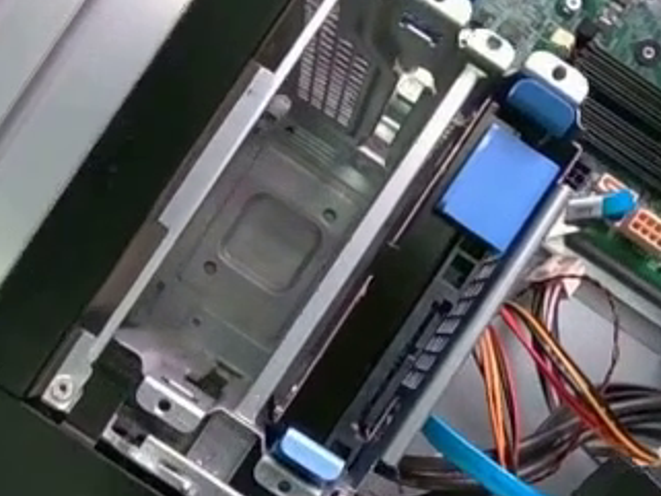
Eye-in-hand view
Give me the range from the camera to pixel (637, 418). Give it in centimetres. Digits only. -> 31.4
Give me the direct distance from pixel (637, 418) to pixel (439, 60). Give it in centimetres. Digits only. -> 16.8
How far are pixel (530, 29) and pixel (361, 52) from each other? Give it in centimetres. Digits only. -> 13.0
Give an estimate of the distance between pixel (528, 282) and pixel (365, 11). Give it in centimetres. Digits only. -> 16.7
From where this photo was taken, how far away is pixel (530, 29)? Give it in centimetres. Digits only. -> 36.1
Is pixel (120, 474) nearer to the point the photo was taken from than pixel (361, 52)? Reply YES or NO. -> YES
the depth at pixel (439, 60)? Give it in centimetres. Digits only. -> 23.2
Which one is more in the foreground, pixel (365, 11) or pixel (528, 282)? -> pixel (365, 11)
